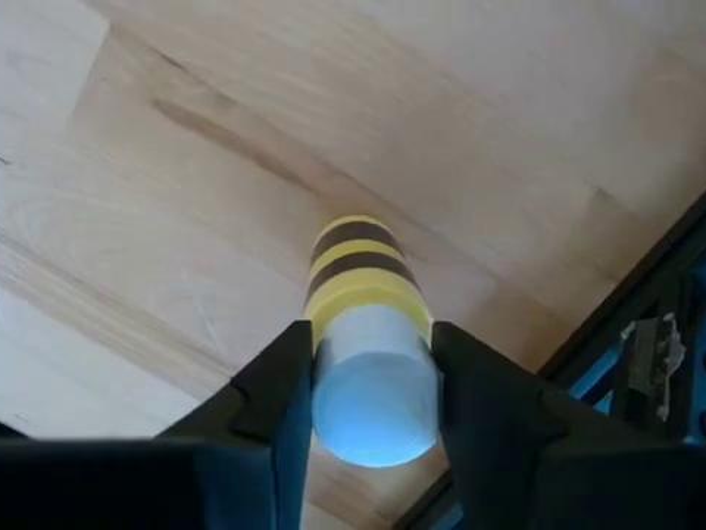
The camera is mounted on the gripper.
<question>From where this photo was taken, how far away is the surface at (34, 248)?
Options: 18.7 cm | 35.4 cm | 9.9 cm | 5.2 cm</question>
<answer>18.7 cm</answer>
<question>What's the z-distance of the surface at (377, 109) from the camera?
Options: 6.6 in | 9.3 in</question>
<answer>6.6 in</answer>
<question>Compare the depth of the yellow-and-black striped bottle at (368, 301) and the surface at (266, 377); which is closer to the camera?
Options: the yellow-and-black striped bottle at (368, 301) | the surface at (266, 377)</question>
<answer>the surface at (266, 377)</answer>
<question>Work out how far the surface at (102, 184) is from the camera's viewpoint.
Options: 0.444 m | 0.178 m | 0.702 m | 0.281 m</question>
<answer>0.178 m</answer>
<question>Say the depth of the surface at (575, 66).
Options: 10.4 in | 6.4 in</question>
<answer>6.4 in</answer>
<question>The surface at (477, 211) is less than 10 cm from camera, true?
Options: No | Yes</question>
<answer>No</answer>
